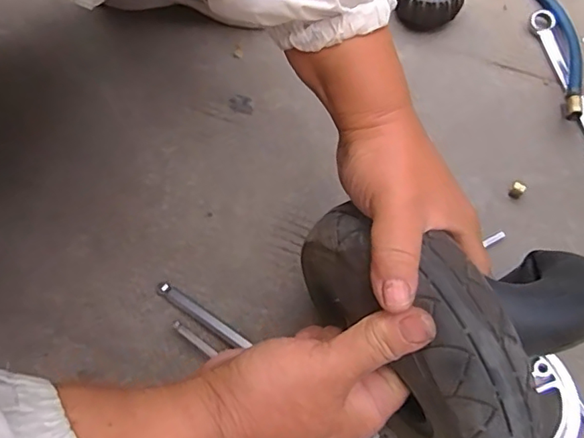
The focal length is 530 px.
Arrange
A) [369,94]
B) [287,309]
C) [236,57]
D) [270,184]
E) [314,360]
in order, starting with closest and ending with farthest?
[314,360] < [369,94] < [287,309] < [270,184] < [236,57]

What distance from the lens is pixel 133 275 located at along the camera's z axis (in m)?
0.457

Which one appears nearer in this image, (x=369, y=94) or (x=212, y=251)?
(x=369, y=94)

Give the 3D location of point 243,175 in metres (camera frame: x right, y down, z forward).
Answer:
(-0.047, -0.042, 0.496)

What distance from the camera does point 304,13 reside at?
0.265 m

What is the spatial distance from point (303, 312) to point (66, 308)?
0.195 metres

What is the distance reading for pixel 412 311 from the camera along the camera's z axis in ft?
0.820

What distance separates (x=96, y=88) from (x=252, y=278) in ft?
0.869

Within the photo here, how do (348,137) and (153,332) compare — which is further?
(153,332)

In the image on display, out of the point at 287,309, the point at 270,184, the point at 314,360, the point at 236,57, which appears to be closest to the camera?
the point at 314,360

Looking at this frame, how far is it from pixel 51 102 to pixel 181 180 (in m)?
0.178

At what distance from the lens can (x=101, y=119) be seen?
525 mm

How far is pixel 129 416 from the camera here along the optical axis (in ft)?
0.746

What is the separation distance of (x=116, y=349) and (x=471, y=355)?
0.288 meters

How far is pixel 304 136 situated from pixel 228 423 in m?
0.321

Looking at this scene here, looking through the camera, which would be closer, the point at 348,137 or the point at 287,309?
the point at 348,137

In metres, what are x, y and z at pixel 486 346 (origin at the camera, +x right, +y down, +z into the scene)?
(0.090, 0.059, 0.250)

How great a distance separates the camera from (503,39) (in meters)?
0.548

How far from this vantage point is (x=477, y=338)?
0.251m

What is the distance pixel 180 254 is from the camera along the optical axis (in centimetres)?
46.2

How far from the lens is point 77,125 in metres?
0.527

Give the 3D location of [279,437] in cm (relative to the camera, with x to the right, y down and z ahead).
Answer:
(-0.6, 9.9, 24.8)

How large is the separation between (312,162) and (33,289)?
0.882 ft
